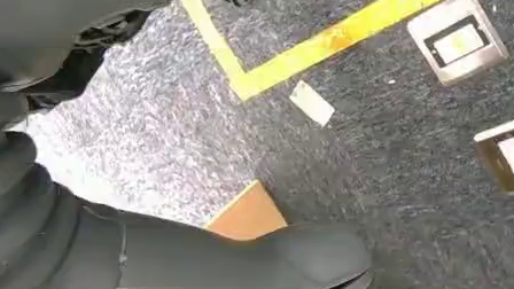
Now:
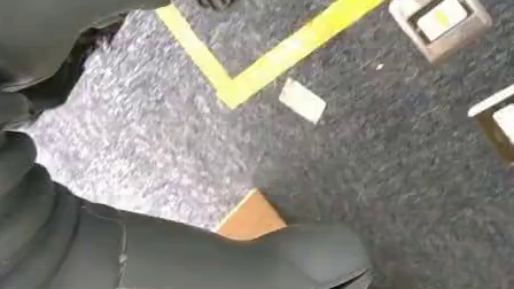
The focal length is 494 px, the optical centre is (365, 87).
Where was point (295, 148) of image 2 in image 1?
[300, 147]
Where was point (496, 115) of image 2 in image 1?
[501, 144]
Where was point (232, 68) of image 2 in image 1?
[247, 62]
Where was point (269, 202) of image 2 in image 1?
[269, 195]
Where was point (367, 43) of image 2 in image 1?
[382, 57]
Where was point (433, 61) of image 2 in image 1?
[445, 83]
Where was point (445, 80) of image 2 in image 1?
[455, 104]
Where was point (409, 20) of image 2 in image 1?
[425, 40]
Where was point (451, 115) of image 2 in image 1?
[456, 138]
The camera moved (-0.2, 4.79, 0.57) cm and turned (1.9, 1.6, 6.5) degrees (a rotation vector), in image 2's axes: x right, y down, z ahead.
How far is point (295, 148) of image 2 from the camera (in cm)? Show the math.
Same point in image 1: (300, 147)
Lens distortion: small
Without the rotation = (300, 147) rotated by (-1.9, -1.6, -6.5) degrees = (294, 172)
Disparity in y = 172 - 148 = 24 px
Pixels from centre = 172 - 87 = 85 px
Depth = (focal length * move down - pixels from centre * move ahead) / disparity = (494 * 4.79 - 85 * 0.57) / 24 = (2366.26 - 48.45) / 24 = 2317.81 / 24 = 96.6 cm
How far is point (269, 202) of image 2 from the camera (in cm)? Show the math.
Same point in image 1: (269, 195)
Lens distortion: small
Without the rotation = (269, 195) rotated by (-1.9, -1.6, -6.5) degrees = (268, 224)
Disparity in y = 224 - 202 = 22 px
Pixels from centre = 224 - 87 = 137 px
Depth = (focal length * move down - pixels from centre * move ahead) / disparity = (494 * 4.79 - 137 * 0.57) / 22 = (2366.26 - 78.09) / 22 = 2288.17 / 22 = 104.0 cm
